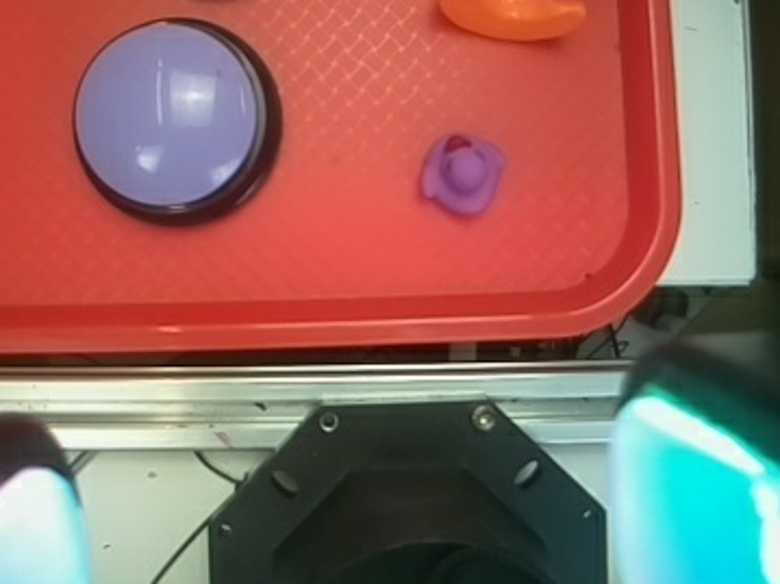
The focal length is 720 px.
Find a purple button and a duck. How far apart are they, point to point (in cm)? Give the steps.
Purple button: pixel (174, 118), depth ≈ 28.3 cm
Duck: pixel (463, 172), depth ≈ 28.6 cm
Gap in the image plane ≈ 11.6 cm
Depth gap = 28.6 - 28.3 = 0.3 cm
Total distance = sqrt(gap in the image plane^2 + depth gap^2) = sqrt(11.6^2 + 0.3^2) = 11.6 cm
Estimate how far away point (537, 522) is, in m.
0.27
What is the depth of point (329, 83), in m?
0.31
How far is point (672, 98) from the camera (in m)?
0.30
